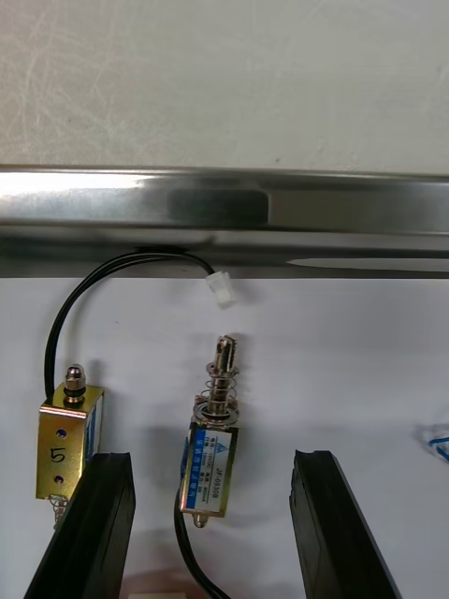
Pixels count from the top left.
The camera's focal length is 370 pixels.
- Which is the closer of the two, the point at 180,596 or the metal tray @ 225,201? Answer in JSON.
- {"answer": "metal tray @ 225,201"}
- Which is the closer of the two, the point at 139,79 or the point at 386,475? Answer in JSON.
- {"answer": "point at 139,79"}
- Find the distance between the point at 427,296 and the camera. Measure in cm. Roughly is fine. Answer in JSON.
- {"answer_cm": 11}
- Please tell me the depth of the point at 113,33 as seen from the camera. Measure in cm. Roughly is fine. Answer in JSON.
- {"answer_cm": 10}
